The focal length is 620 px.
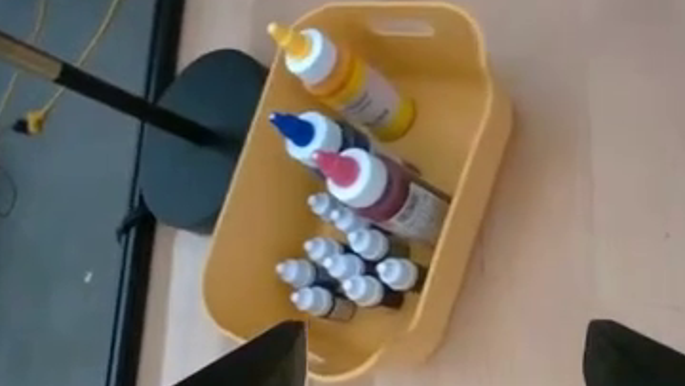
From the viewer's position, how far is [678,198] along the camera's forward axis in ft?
0.97

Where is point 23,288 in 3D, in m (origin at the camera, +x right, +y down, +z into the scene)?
(-1.164, 0.355, 2.325)

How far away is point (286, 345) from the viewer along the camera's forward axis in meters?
0.10

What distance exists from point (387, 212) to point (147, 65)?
377 mm

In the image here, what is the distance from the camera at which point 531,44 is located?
1.231 feet

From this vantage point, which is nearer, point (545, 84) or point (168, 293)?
point (545, 84)

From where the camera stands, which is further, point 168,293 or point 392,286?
point 168,293

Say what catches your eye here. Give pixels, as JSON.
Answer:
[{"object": "yellow tray", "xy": [453, 189]}]

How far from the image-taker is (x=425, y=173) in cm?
39.3

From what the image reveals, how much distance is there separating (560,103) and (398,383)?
190 millimetres

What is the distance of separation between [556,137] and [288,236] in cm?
18.2

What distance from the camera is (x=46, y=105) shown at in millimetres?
2591

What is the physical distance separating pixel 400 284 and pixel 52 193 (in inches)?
91.56

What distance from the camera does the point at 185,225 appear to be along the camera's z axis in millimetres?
489

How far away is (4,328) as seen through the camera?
233.4 centimetres

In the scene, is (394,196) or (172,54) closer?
(394,196)

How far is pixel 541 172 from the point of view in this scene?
346mm

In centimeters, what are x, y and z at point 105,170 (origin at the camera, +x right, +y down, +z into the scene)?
(-81.0, -7.3, 220.8)
